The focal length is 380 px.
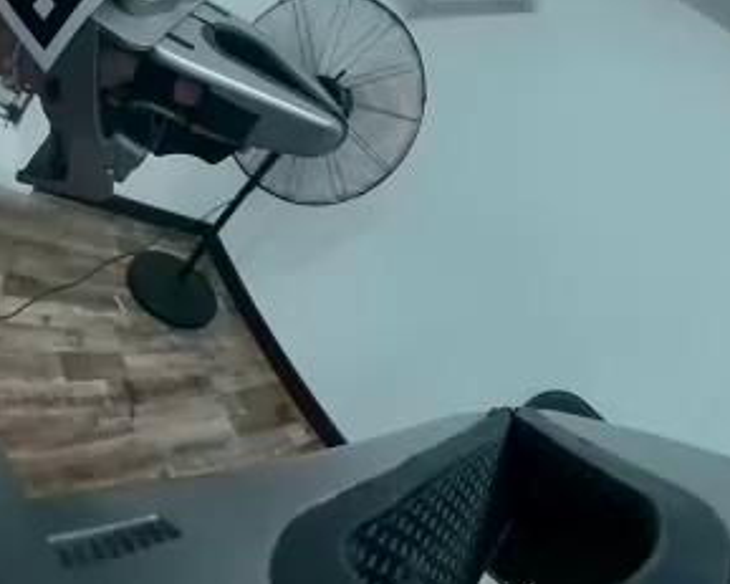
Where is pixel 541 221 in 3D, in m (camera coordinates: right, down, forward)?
(0.638, -0.256, 1.288)

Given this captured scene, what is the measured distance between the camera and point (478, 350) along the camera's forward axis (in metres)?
1.391

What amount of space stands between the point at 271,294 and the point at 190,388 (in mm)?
591

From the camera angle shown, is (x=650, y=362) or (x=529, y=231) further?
(x=529, y=231)

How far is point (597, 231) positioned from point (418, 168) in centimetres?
79.2

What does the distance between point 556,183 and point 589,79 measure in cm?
49.0

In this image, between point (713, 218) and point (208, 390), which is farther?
point (208, 390)

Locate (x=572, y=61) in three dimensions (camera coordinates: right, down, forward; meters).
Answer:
(0.800, -0.965, 1.242)

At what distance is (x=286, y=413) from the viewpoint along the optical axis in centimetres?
172.1

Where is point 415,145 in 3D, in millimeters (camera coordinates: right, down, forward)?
(192, -629, 1589)

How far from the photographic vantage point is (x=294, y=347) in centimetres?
182.9

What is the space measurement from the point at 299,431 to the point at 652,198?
169.5cm

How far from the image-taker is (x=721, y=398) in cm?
92.3

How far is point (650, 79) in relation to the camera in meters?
1.064

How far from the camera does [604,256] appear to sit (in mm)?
1160

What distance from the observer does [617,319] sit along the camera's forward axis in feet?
3.711

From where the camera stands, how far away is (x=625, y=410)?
1105 mm

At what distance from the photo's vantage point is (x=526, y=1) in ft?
4.383

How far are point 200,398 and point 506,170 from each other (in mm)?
1435

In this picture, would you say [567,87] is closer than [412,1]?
Yes

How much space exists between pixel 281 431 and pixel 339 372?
1.084 ft
